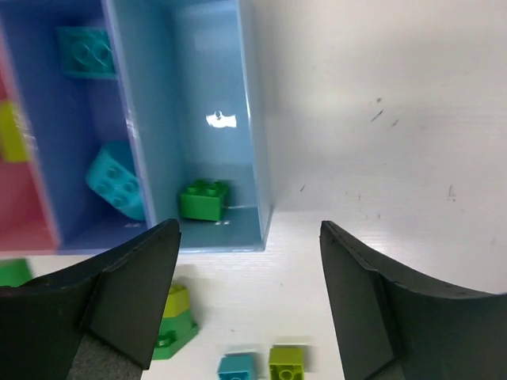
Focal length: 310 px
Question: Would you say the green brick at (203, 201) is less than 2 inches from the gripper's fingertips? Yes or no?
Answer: no

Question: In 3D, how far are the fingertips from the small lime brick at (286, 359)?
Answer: About 8 inches from the small lime brick at (286, 359).

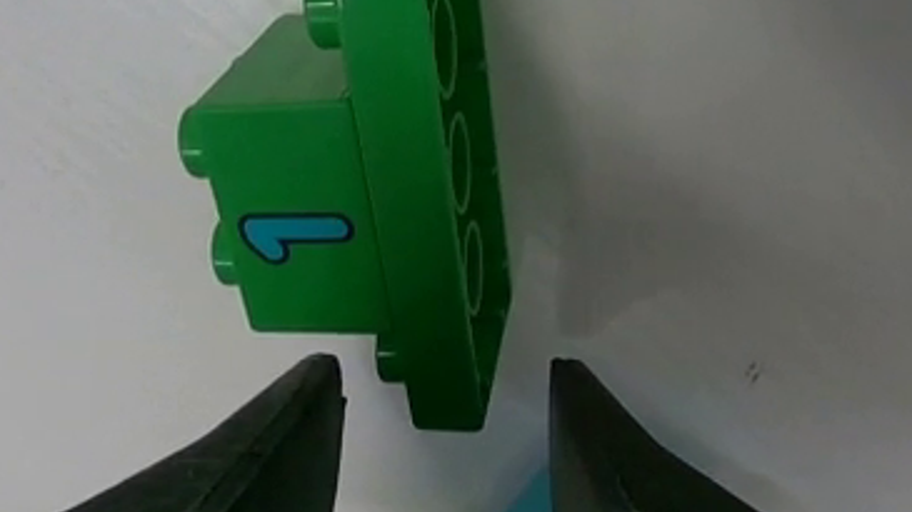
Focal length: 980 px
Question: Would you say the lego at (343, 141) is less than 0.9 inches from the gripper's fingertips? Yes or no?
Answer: no

